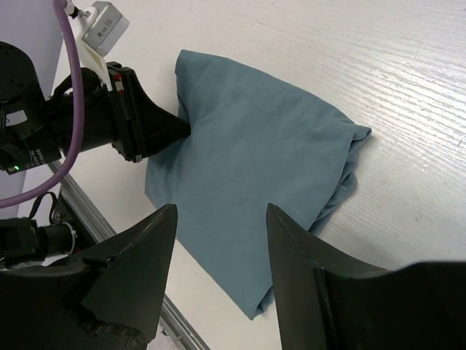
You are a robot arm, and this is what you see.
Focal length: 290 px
<question>If we only count the gripper's forward direction, how far is the blue cloth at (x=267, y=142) from the fingertips? Report lengths in meters.</question>
<answer>0.140</answer>
<question>State the lateral offset of the blue cloth with respect to the gripper tips. Report lengths in meters.</question>
<answer>right 0.042</answer>
